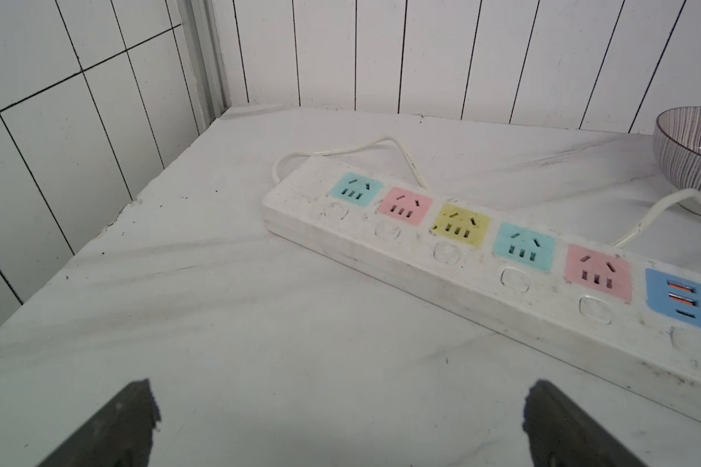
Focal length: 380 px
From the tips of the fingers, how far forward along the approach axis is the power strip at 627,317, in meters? 0.088
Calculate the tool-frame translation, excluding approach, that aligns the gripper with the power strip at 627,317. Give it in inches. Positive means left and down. -6.2, 2.4
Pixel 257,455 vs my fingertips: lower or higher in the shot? lower
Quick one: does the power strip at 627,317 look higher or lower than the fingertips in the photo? higher
